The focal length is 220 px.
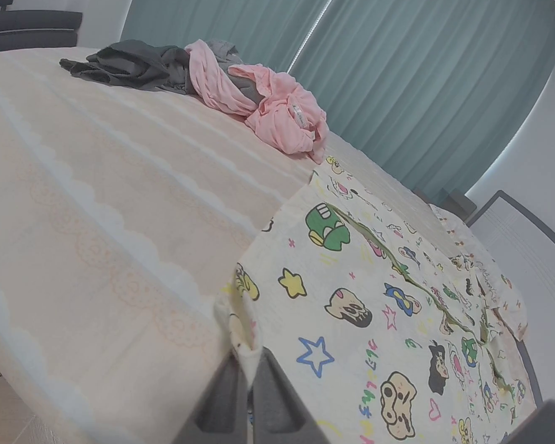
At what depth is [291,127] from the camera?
37.2cm

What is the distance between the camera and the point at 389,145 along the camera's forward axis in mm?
1478

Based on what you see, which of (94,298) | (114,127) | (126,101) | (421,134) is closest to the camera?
(94,298)

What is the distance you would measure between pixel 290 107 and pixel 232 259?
1.137 feet

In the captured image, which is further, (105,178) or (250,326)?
(105,178)

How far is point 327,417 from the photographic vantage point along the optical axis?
0.286ft

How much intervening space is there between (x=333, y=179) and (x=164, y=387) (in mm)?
373

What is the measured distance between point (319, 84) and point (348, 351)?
64.78 inches

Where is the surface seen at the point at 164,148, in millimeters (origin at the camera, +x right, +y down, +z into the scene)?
(-111, -76, 194)

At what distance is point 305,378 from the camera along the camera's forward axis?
0.099 metres

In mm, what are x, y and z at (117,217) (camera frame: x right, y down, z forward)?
(-95, -4, 109)

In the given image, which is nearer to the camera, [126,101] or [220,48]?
[126,101]

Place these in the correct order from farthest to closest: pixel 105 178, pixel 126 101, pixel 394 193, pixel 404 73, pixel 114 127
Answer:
pixel 404 73 → pixel 394 193 → pixel 126 101 → pixel 114 127 → pixel 105 178

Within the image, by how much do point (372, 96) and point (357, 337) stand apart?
164.9cm

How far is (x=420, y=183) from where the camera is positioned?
157.3 centimetres

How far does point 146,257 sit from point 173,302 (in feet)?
0.097

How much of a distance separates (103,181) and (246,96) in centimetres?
33.8

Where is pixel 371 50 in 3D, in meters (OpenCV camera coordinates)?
(0.653, -1.143, 1.193)

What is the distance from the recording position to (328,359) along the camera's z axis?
0.353ft

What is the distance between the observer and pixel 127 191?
0.417ft

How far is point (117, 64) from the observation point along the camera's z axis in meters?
0.251

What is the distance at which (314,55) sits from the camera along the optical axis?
1.288 metres

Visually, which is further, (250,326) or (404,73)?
(404,73)
